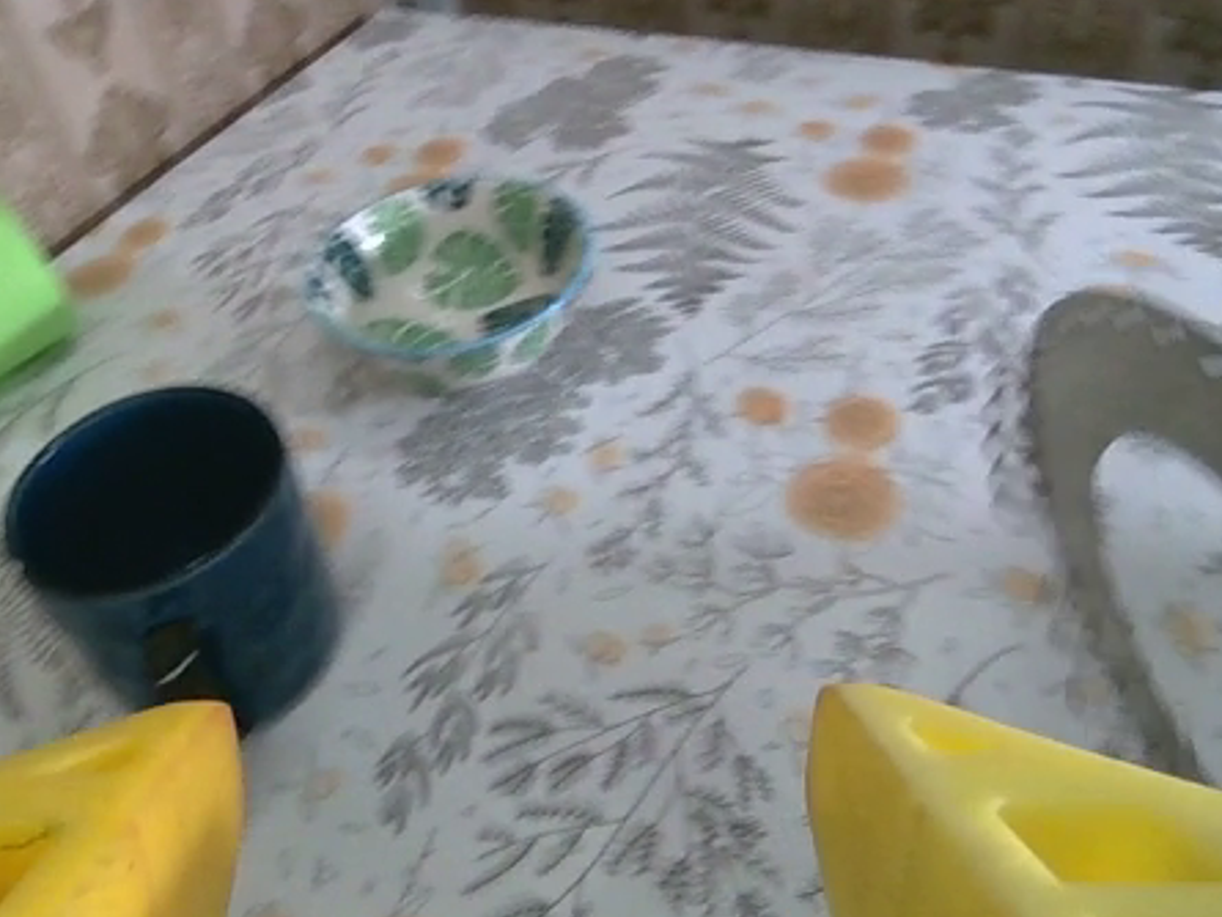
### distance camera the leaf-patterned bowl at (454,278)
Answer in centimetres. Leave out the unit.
50.2

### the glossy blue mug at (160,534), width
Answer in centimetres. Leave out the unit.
7.6

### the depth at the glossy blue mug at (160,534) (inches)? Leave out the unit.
14.5

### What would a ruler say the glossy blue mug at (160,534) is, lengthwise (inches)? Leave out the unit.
4.6

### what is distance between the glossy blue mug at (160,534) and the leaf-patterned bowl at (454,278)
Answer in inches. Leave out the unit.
7.5

